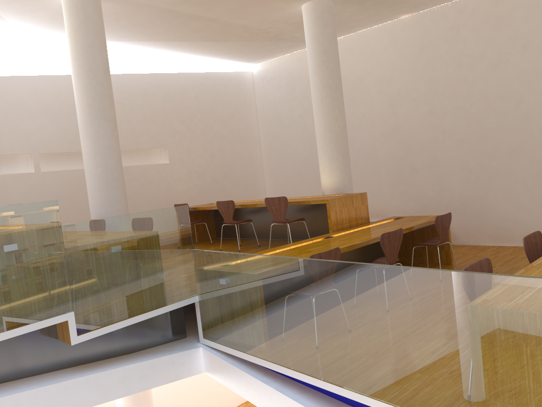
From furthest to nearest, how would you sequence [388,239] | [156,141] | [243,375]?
[156,141]
[388,239]
[243,375]

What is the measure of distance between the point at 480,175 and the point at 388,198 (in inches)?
59.8

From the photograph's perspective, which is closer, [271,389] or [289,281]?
[289,281]

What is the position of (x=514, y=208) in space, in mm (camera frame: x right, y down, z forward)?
(3283, 61, 6323)

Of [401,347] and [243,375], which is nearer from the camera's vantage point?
[401,347]

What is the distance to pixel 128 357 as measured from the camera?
3652 millimetres

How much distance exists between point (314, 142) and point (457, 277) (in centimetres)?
666

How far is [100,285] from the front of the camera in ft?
11.0

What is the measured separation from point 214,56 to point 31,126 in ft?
11.2

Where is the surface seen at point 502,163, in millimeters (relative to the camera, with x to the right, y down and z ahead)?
(3136, -542, 6370)

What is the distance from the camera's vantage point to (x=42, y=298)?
305 centimetres

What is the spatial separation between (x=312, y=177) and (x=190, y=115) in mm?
2502

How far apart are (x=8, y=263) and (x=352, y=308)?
2.12 meters

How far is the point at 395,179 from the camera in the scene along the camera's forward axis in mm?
7549

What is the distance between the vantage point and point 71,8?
206 inches

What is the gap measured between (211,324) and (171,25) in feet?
15.0

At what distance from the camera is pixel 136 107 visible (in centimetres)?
773

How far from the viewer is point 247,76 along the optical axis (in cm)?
948

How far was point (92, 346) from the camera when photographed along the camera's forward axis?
3.54 m

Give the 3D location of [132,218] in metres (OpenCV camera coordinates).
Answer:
(-1.05, 0.11, 3.58)

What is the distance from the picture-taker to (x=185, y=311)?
16.2ft

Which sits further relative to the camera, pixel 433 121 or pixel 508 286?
pixel 433 121

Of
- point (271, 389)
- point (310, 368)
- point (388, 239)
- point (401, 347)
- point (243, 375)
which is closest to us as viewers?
point (401, 347)
